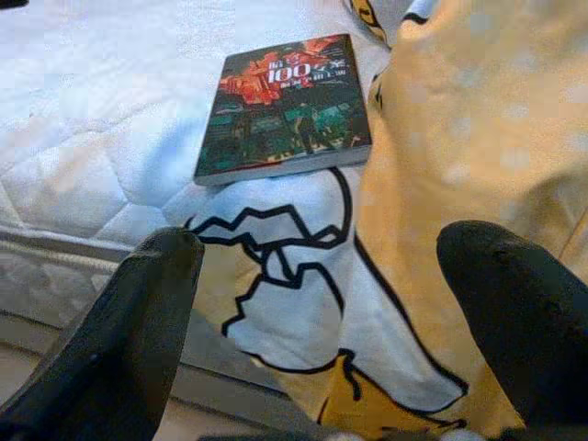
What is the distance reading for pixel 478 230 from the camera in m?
0.09

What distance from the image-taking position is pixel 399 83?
213mm

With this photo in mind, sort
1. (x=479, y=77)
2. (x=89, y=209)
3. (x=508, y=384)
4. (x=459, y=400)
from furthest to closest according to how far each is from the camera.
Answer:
1. (x=89, y=209)
2. (x=459, y=400)
3. (x=479, y=77)
4. (x=508, y=384)

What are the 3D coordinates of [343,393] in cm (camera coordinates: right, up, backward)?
(3.7, -12.8, -27.5)

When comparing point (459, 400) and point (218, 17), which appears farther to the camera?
point (218, 17)

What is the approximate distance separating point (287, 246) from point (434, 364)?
12.3cm

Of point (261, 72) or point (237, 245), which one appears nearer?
point (237, 245)

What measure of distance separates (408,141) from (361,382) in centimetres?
16.6

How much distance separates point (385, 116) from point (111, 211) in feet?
0.83

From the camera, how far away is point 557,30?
182 mm

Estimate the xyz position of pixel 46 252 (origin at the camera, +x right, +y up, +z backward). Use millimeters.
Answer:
(-258, -35, -394)

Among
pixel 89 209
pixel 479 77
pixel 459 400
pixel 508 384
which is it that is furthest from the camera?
pixel 89 209

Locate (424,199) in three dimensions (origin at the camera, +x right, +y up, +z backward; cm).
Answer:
(7.2, 1.0, -20.4)

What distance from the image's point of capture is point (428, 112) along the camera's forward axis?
0.651 feet

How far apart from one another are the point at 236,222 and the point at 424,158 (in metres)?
0.14

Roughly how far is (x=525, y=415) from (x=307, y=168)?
225mm

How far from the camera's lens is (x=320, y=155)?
275 millimetres

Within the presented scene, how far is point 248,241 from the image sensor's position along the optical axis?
0.28 meters

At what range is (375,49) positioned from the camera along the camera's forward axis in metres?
0.39

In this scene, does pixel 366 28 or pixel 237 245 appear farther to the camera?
pixel 366 28

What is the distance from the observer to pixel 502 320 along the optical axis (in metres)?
0.08

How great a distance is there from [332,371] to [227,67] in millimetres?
316

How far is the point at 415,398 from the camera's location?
24.0cm
